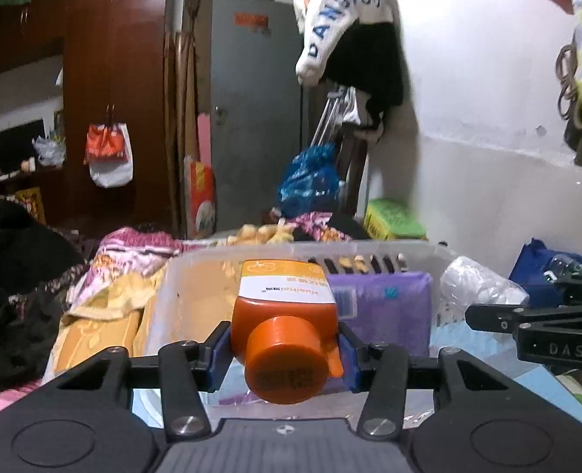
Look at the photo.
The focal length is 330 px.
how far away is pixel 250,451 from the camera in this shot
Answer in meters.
0.048 m
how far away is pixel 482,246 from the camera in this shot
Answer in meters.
0.915 m
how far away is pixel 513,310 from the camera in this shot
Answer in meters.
0.165 m
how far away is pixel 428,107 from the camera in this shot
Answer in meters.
1.104 m
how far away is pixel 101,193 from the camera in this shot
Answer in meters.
2.078 m
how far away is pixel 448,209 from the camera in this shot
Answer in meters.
1.065 m
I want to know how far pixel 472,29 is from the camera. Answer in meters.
0.789 m
